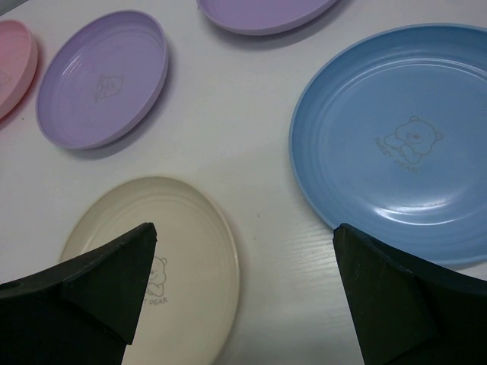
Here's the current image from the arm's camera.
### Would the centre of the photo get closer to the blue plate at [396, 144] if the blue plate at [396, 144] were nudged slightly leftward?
yes

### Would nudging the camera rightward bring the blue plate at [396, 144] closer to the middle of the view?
yes

